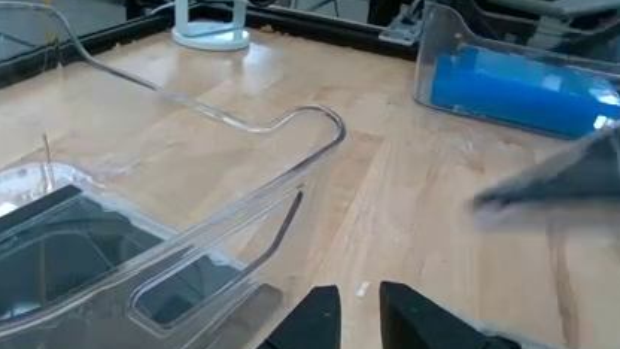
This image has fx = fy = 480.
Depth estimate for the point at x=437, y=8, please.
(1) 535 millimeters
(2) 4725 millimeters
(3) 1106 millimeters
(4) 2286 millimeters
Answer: (1) 535 millimeters
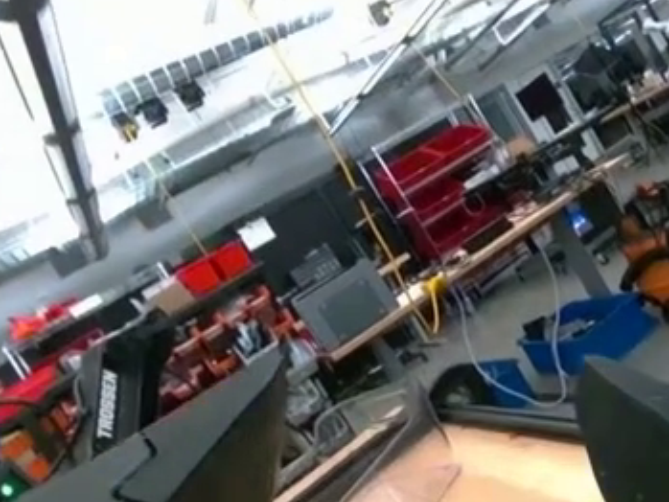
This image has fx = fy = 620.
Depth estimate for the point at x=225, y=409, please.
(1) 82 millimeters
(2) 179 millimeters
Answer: (1) 82 millimeters
